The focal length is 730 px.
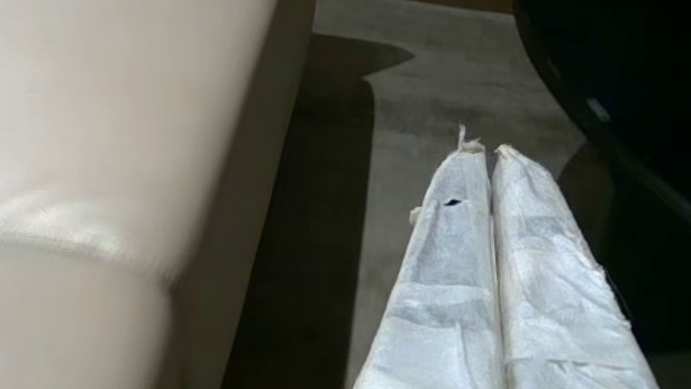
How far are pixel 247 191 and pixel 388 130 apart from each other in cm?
65.2

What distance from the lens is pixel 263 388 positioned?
34.88 inches

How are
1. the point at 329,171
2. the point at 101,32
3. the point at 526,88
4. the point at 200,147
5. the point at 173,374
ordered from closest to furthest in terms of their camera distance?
the point at 173,374
the point at 200,147
the point at 101,32
the point at 329,171
the point at 526,88

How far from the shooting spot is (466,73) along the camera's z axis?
4.753 ft

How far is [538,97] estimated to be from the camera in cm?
140.2

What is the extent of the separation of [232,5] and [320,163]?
0.56m

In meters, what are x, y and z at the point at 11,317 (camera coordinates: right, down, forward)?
(-0.175, 0.066, 0.405)

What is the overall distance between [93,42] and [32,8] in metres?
0.07

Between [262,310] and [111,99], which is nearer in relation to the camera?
[111,99]

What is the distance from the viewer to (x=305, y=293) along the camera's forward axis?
1.00 metres

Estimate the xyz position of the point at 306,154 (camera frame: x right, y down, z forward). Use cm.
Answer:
(-6.2, -6.5, 122.6)

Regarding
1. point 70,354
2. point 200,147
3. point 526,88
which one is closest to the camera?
point 70,354

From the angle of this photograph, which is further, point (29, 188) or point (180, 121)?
point (180, 121)

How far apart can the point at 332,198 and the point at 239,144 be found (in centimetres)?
56.0

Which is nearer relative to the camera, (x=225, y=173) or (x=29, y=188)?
(x=29, y=188)

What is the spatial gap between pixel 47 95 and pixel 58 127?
1.49 inches

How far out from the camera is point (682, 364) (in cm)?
94.1

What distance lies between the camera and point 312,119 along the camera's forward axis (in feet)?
4.26

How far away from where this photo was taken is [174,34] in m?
0.62

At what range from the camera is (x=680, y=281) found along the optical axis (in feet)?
2.64

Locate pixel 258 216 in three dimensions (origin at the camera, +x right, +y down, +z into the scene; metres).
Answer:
(-0.086, 0.023, 0.763)

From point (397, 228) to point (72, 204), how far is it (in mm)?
680

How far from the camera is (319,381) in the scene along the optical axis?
898 millimetres
